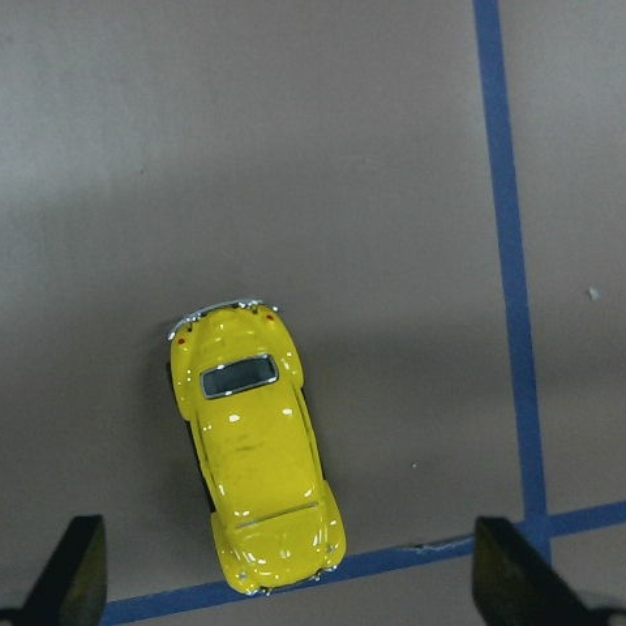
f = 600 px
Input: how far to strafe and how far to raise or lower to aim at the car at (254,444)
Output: Left 7 mm; up 10 mm
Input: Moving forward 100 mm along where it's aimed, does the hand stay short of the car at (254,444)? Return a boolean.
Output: False
